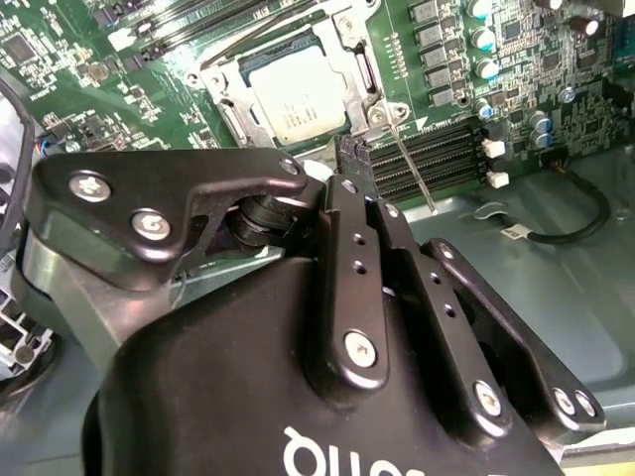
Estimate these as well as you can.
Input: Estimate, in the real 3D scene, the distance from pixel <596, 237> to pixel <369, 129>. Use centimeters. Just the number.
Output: 12.2
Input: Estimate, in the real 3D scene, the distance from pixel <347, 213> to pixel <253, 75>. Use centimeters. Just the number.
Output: 11.7
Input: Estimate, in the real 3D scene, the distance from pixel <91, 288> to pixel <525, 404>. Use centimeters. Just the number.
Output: 9.5
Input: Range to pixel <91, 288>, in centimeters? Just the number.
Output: 6.9
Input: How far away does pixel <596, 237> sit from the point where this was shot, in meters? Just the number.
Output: 0.182
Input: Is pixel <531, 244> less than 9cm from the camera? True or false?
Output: false
